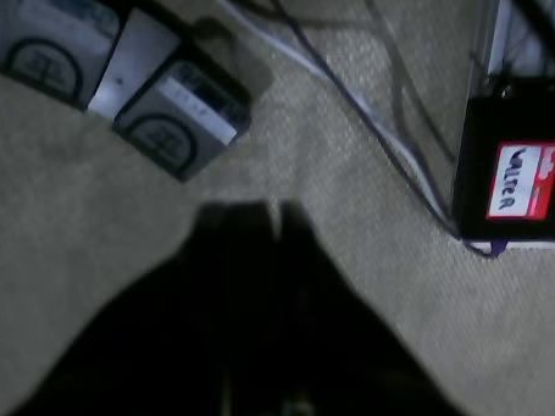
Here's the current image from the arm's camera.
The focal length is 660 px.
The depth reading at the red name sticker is 534 mm.
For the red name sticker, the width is 49 mm.
